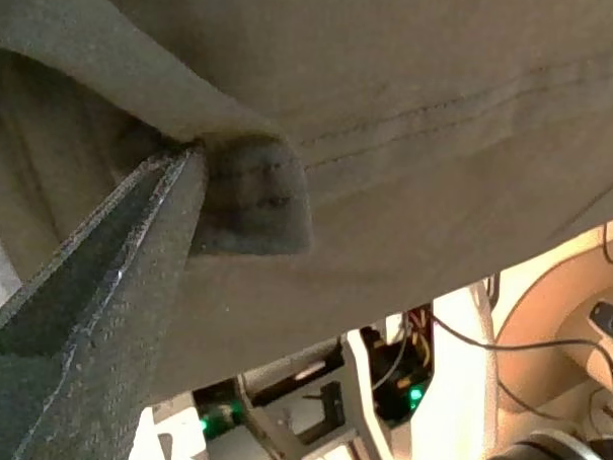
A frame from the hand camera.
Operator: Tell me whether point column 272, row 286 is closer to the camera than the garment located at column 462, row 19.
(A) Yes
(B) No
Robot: B
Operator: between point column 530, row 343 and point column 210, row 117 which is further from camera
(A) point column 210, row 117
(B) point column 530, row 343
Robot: B
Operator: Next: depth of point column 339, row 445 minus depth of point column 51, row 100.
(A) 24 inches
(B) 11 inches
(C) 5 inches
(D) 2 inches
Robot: A
